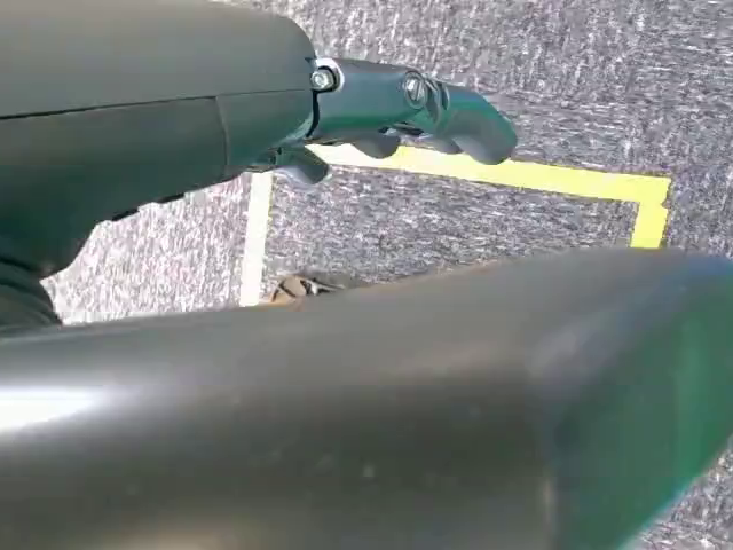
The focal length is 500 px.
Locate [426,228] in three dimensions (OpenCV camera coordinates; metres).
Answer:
(0.093, -0.072, 0.771)

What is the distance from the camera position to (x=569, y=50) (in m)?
0.69

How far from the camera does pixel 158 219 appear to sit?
915 mm

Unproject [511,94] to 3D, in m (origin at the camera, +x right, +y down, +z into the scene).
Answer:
(0.210, -0.261, 0.720)

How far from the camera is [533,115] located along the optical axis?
2.339ft

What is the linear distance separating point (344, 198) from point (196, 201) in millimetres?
279

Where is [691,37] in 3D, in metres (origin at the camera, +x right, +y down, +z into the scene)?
(0.426, -0.312, 0.647)

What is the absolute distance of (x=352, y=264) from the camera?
2.660 ft

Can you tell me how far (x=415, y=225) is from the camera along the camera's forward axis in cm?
77.5

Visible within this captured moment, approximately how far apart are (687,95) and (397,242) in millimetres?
440

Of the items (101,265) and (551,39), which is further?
(101,265)

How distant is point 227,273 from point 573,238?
0.57 meters

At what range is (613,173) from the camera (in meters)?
0.69

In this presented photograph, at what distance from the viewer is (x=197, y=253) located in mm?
894

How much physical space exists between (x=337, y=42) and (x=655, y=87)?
469 millimetres

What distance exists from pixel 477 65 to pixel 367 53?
173 mm

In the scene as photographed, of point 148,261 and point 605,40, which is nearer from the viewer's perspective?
point 605,40

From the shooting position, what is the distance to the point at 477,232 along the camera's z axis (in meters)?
0.75

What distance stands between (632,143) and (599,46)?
14.2 cm

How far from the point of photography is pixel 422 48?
0.75 metres

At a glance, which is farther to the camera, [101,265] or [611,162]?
[101,265]
